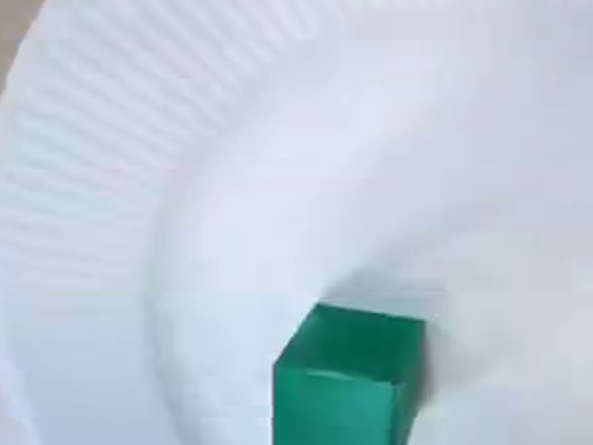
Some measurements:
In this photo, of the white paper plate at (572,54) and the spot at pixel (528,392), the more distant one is the spot at pixel (528,392).
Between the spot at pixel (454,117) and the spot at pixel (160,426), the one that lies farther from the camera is the spot at pixel (160,426).
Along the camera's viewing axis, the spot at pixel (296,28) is 12.5 centimeters out.
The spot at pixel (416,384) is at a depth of 13.3 centimeters.
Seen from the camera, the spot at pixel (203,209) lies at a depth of 14.1 centimeters.
